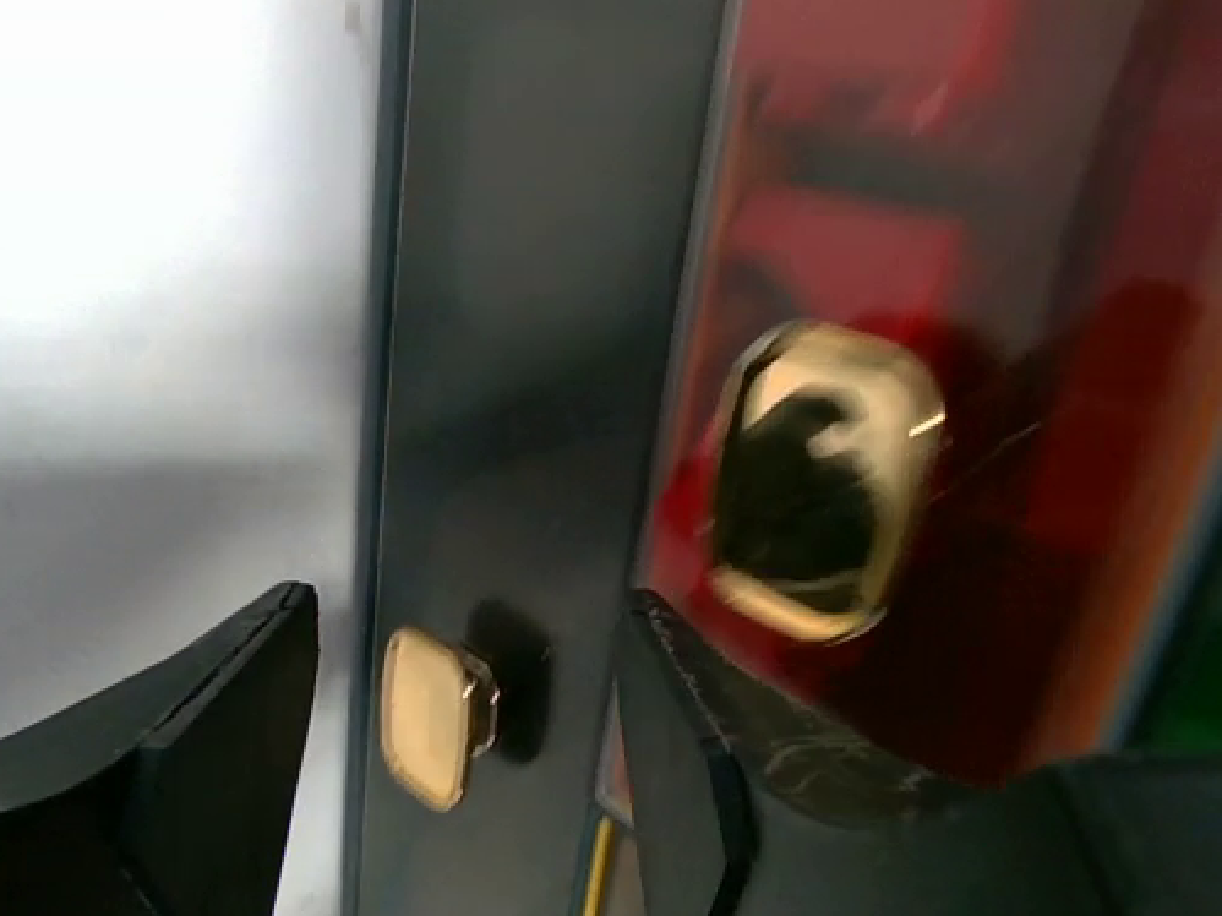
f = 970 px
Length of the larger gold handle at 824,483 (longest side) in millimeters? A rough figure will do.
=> 44 millimetres
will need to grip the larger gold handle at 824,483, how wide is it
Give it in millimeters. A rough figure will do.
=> 30 millimetres
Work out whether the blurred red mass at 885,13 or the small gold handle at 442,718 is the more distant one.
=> the small gold handle
